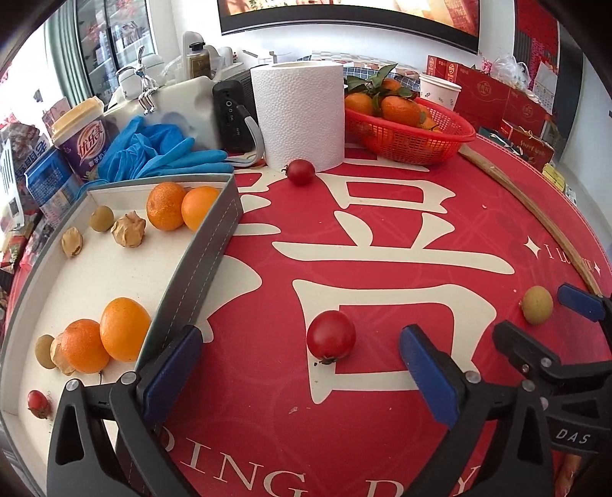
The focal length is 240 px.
Toward the red cherry tomato near (x=330, y=337), the paper towel roll must move in the image in this vertical direction: down.
toward the red cherry tomato near (x=330, y=337), the camera-relative depth direction for the paper towel roll: closer
